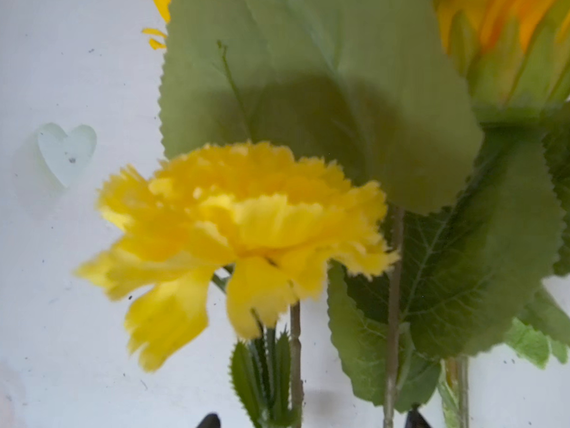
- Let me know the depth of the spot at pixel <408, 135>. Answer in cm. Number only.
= 8
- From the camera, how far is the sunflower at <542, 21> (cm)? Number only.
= 9
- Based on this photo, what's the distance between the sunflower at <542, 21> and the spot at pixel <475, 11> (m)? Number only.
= 0.02
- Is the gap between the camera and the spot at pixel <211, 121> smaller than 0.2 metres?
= yes
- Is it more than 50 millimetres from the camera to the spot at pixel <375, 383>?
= yes
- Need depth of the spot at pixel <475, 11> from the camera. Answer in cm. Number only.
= 9
